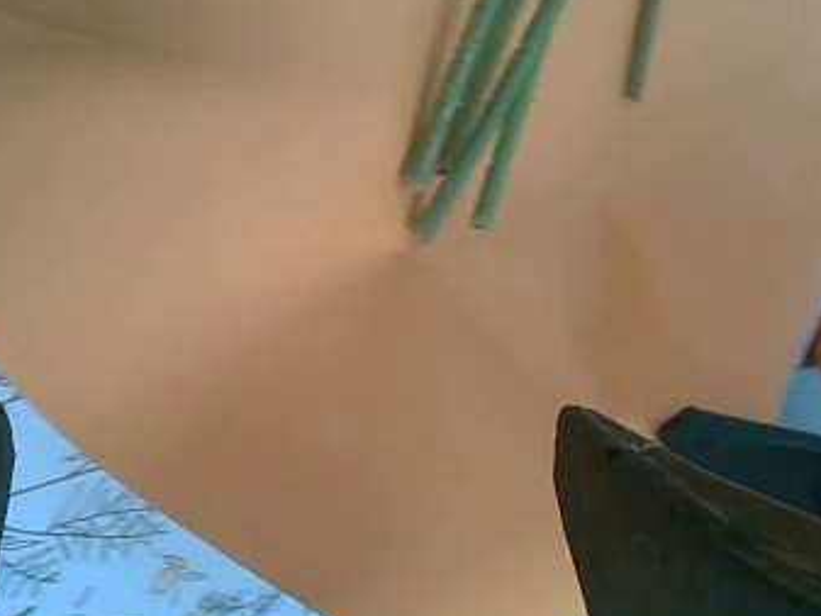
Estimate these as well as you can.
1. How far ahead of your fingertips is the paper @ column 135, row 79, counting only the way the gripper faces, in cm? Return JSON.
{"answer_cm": 5.5}
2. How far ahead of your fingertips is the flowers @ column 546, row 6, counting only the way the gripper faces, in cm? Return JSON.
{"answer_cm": 13.1}
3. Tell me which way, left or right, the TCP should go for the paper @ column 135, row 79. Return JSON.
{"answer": "left"}
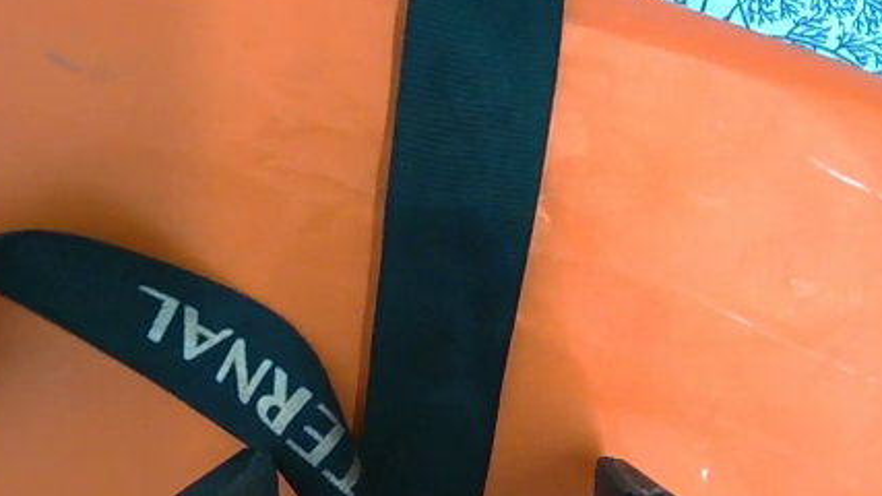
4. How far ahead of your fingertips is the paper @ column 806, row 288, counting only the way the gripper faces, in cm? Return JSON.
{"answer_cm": 2.1}
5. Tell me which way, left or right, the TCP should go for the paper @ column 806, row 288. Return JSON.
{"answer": "right"}
